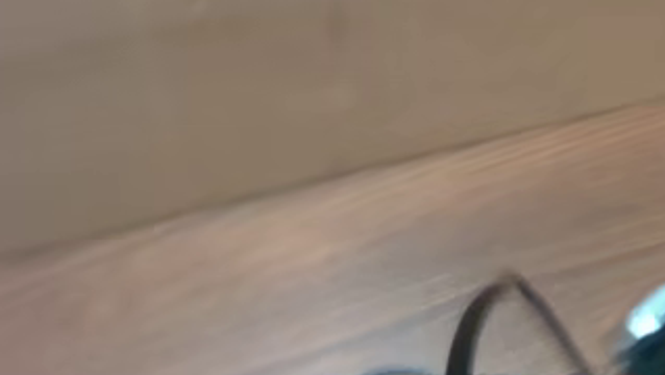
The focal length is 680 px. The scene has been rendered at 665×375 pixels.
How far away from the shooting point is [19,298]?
60.5cm

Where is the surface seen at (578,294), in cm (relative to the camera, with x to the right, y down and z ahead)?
(22.6, 9.9, 59.3)

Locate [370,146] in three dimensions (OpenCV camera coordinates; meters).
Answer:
(0.038, -0.038, 0.652)

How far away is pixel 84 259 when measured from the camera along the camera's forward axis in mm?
625

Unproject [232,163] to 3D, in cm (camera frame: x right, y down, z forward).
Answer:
(-8.3, -2.0, 61.6)

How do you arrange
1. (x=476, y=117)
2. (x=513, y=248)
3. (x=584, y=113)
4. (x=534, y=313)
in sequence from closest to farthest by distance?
(x=534, y=313) < (x=513, y=248) < (x=476, y=117) < (x=584, y=113)

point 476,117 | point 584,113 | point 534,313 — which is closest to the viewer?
point 534,313

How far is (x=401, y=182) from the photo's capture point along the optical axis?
26.35 inches

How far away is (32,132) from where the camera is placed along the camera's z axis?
0.530 m

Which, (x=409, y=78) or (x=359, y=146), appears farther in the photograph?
(x=359, y=146)

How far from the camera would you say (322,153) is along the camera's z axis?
640 millimetres

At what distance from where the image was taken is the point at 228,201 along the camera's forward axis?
0.653m

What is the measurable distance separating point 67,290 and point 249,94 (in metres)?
0.227

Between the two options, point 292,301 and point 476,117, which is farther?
point 476,117

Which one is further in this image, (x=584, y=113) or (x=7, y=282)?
(x=584, y=113)

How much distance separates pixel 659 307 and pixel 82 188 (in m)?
0.471

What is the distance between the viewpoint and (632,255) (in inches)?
24.22

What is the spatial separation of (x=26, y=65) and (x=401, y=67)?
0.894 feet

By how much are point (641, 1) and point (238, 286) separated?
0.446 metres

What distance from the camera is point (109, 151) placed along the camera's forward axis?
563 mm

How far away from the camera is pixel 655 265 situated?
0.609 metres

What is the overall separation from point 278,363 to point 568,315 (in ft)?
0.839

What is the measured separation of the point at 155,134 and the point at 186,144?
2.7 centimetres
